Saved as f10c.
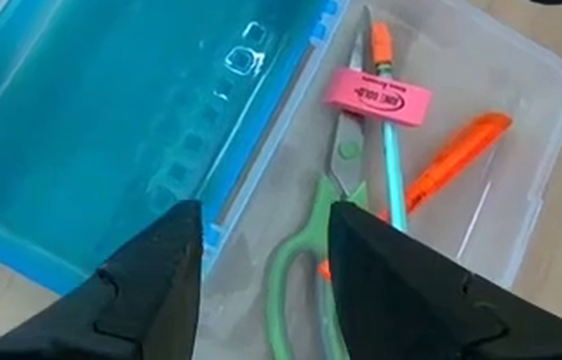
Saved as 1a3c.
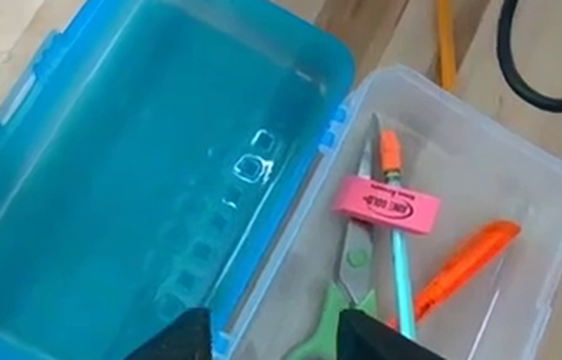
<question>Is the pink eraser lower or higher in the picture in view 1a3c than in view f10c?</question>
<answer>lower</answer>
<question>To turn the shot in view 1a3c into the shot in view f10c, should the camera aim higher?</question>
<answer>no</answer>
